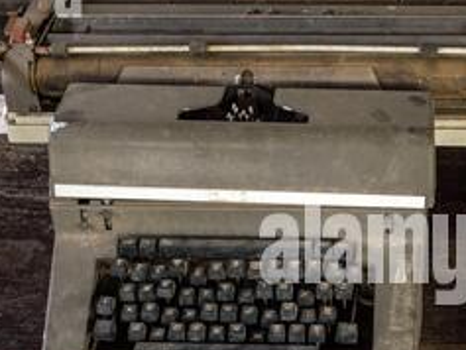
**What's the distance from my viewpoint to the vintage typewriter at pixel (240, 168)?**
It's 145.0 centimetres away.

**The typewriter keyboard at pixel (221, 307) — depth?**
146.7 centimetres, roughly.

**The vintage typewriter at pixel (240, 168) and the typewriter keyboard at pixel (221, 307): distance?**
It comes to 12.8 centimetres.

